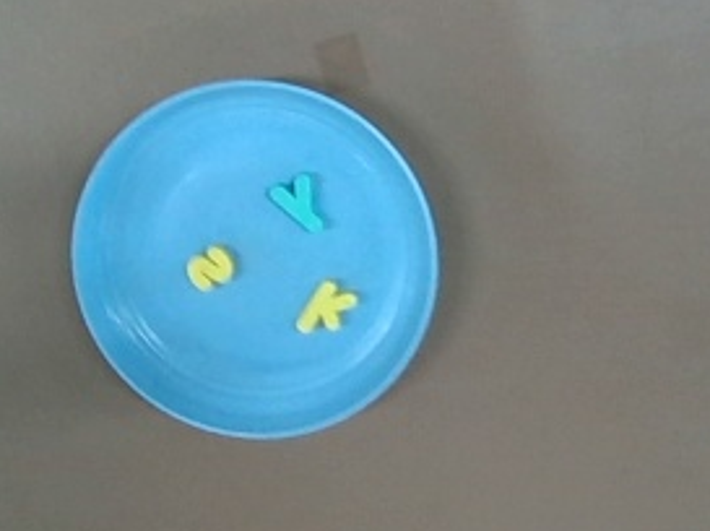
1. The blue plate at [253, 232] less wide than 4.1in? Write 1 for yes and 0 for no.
0
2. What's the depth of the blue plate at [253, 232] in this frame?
0.562m
